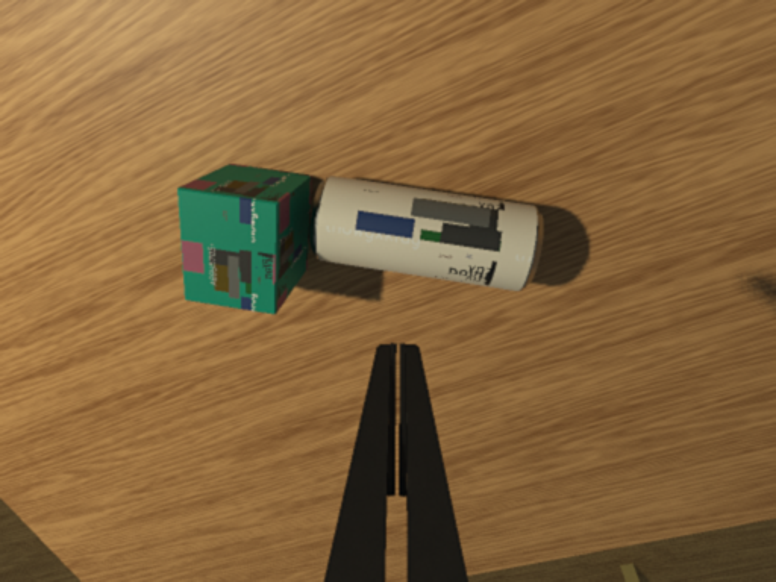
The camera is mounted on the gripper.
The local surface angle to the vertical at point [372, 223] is 69 deg.
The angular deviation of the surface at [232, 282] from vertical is 90 deg.
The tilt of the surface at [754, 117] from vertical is 90 deg.
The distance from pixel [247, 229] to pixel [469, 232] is 12.3 centimeters.
